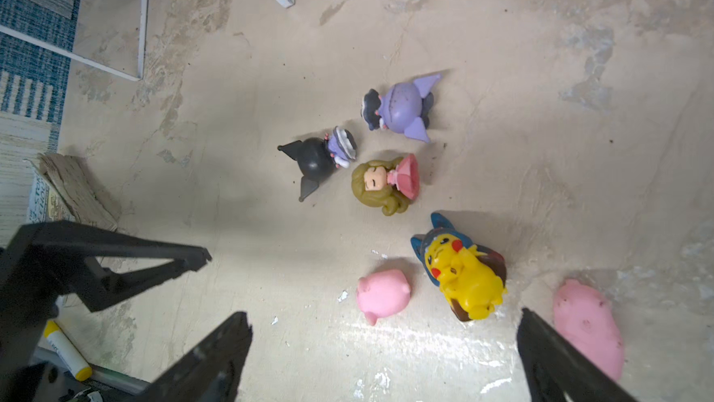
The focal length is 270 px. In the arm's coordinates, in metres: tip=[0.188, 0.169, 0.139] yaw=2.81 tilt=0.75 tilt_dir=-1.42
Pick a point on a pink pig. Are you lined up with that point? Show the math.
Pink pig: at (382, 293)
Spot straight below the gripper: (437, 283)
Gap right in the picture ~ -0.044 m
Gap up in the picture ~ -0.012 m
Picture right, in the arm's axes = (cos(yaw), sin(yaw)) = (cos(2.81), sin(2.81)) = (-0.946, 0.326)
Picture up, in the arm's axes = (-sin(yaw), cos(yaw)) = (-0.326, -0.946)
Move = gap right * picture right + gap up * picture up = -0.044 * (-0.946, 0.326) + (-0.012) * (-0.326, -0.946) = (0.046, -0.003) m
Target = tip + move = (0.188, 0.169) + (0.046, -0.003) = (0.234, 0.166) m
Length of the move = sqrt(0.046**2 + (-0.003)**2) = 0.046 m
Lined up (within 0.02 m)? 0.046 >= 0.02, so no
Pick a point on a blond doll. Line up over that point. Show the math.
Blond doll: at (384, 183)
Spot straight below the gripper: (437, 283)
Gap right in the picture ~ -0.038 m
Gap up in the picture ~ 0.064 m
Picture right, in the arm's axes = (cos(yaw), sin(yaw)) = (cos(2.81), sin(2.81)) = (-0.946, 0.326)
Picture up, in the arm's axes = (-sin(yaw), cos(yaw)) = (-0.326, -0.946)
Move = gap right * picture right + gap up * picture up = -0.038 * (-0.946, 0.326) + 0.064 * (-0.326, -0.946) = (0.015, -0.073) m
Target = tip + move = (0.188, 0.169) + (0.015, -0.073) = (0.203, 0.096) m
Length of the move = sqrt(0.015**2 + (-0.073)**2) = 0.075 m
Already lined up (within 0.02 m)? 0.075 >= 0.02, so no
